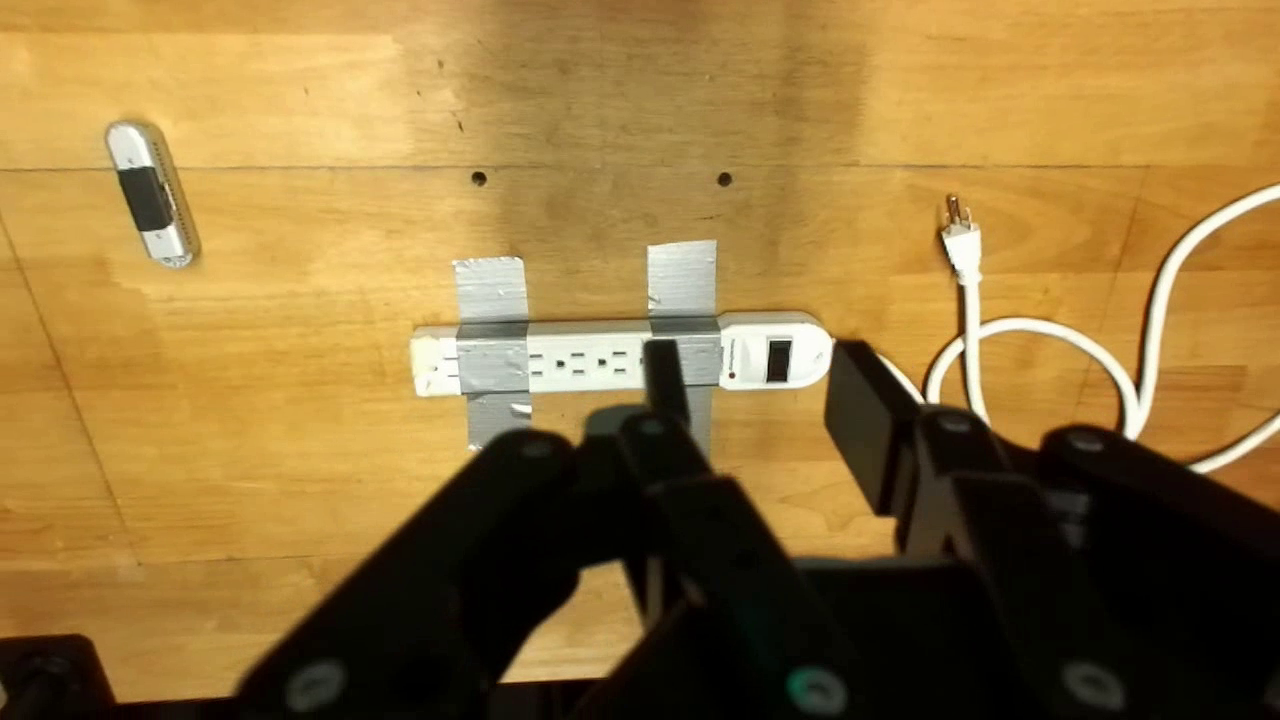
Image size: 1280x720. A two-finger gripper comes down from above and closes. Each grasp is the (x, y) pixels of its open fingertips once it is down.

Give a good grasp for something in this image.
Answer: [[127, 233], [225, 206]]

